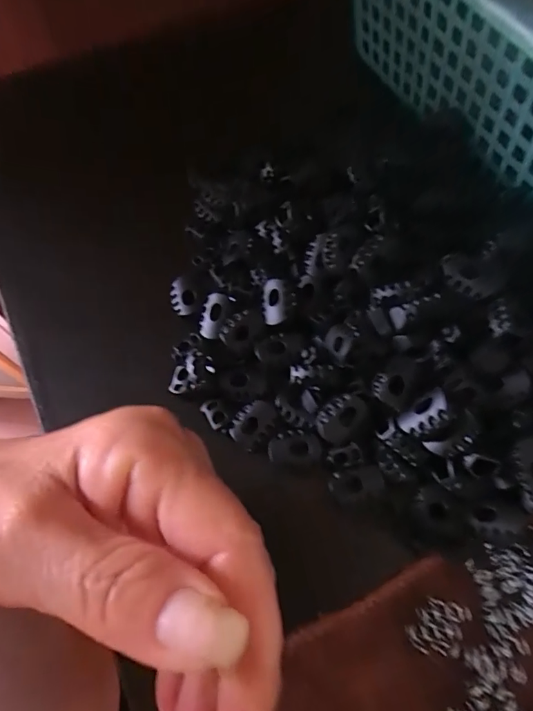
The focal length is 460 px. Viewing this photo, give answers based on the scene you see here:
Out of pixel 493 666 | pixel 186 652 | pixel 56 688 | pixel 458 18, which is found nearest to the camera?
pixel 186 652

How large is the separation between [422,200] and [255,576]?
0.17 meters

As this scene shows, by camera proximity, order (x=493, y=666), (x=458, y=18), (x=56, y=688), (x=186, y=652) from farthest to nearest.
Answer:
1. (x=56, y=688)
2. (x=458, y=18)
3. (x=493, y=666)
4. (x=186, y=652)

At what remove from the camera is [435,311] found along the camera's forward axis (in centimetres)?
18.1

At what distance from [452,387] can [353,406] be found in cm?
3.8

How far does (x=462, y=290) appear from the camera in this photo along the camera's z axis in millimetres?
179

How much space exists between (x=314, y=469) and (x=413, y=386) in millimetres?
53

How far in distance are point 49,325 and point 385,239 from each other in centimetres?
54.9

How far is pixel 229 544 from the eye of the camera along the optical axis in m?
0.12

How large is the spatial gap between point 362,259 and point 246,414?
0.267ft

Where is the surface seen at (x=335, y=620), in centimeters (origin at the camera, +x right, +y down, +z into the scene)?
(2.6, 9.8, 17.0)

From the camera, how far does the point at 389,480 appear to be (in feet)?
0.60

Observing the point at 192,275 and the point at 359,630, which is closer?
the point at 359,630

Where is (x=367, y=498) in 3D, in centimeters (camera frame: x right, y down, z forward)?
(4.1, 5.8, 18.5)

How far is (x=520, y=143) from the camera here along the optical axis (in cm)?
20.0

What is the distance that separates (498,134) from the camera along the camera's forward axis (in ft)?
0.69

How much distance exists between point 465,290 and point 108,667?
11.23 inches

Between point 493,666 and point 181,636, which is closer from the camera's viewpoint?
point 181,636

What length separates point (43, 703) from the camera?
0.24 m

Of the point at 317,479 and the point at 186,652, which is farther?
the point at 317,479

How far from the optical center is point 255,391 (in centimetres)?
20.0

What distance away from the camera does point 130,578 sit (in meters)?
0.11

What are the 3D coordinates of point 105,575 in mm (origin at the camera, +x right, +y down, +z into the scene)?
(-37, 51, 106)
